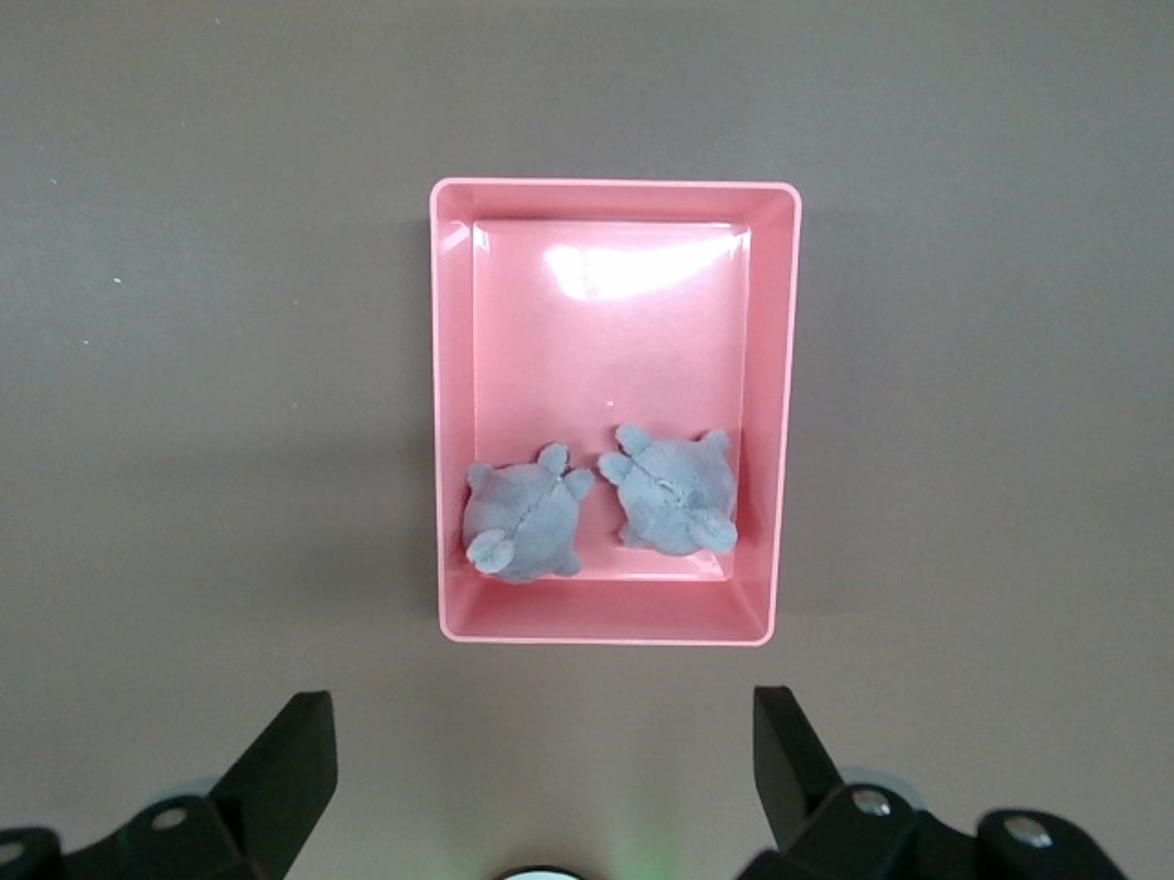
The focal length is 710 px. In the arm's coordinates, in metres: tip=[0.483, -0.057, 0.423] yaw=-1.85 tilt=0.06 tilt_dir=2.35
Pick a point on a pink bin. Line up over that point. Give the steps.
Pink bin: pixel (617, 413)
Going straight down, the gripper lands at: (588, 428)
Error right in the image ≈ 0.024 m
Error up in the image ≈ 0.012 m
Image right, in the arm's axes = (cos(yaw), sin(yaw)) = (cos(-1.85), sin(-1.85)) = (-0.276, -0.961)
Image up, in the arm's axes = (-sin(yaw), cos(yaw)) = (0.961, -0.276)
Move = error right · image right + error up · image up = 0.024 · (-0.276, -0.961) + 0.012 · (0.961, -0.276) = (0.005, -0.026) m
Target = tip + move = (0.483, -0.057) + (0.005, -0.026) = (0.488, -0.083) m
Distance to move = √(0.005² + (-0.026)²) = 0.026 m
Lined up already (within 0.02 m)? 0.026 ≥ 0.02, so no
